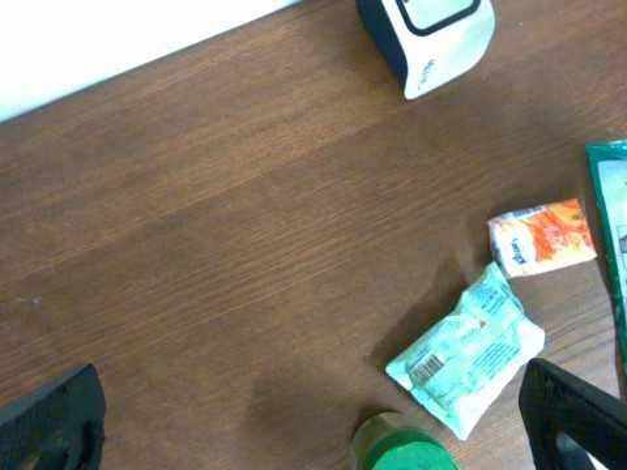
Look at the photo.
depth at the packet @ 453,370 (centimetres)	34.0
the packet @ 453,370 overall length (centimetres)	11.1
